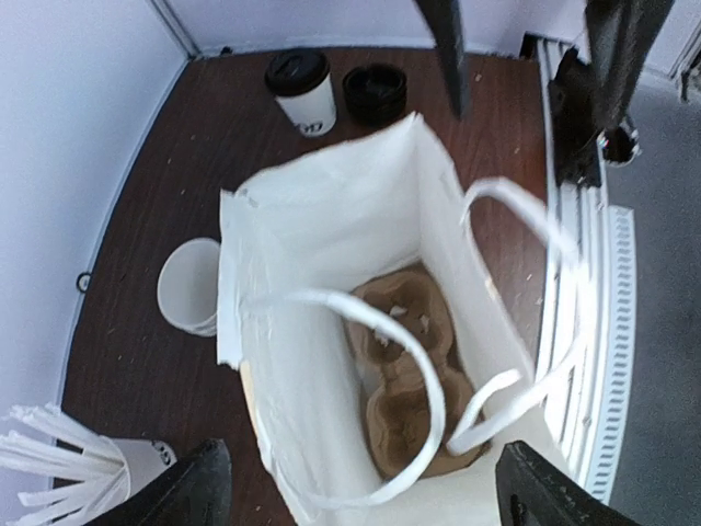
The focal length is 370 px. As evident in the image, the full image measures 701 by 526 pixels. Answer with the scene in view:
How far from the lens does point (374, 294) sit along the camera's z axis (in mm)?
378

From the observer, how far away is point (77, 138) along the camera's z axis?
48.0 centimetres

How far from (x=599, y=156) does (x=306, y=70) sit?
420mm

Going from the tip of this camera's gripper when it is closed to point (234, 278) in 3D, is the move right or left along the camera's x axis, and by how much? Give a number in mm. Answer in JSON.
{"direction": "left", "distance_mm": 65}

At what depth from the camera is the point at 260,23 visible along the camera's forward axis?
0.612 metres

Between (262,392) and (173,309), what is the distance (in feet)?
0.684

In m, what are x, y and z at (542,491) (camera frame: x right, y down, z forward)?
(0.042, 0.050, 0.067)

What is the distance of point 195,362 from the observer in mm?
451

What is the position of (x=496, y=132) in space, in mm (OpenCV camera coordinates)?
(194, -202, 475)

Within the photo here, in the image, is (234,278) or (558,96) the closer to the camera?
(234,278)

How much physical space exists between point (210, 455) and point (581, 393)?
41.0 cm

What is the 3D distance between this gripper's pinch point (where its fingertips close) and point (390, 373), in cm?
27.2

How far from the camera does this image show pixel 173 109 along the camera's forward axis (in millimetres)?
614

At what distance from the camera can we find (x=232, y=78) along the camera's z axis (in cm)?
60.6

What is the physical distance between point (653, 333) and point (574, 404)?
0.465ft

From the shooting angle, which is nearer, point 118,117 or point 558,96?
point 558,96

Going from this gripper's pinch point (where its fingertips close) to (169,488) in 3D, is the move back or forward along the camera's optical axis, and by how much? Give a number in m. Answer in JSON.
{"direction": "back", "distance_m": 0.028}

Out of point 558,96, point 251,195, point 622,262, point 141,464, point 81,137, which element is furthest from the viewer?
point 81,137

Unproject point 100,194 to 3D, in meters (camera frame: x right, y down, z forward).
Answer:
(-0.485, -0.148, 0.559)

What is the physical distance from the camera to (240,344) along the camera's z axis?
169mm

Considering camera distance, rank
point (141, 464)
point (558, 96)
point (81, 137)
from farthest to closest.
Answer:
point (81, 137)
point (558, 96)
point (141, 464)

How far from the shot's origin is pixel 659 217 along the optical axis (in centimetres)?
39.3

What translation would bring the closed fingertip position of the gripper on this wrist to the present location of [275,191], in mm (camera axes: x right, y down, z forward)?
(-51, -101, 116)

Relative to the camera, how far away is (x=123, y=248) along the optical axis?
0.533m

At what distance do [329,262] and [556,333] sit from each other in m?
0.275

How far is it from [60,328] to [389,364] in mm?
581
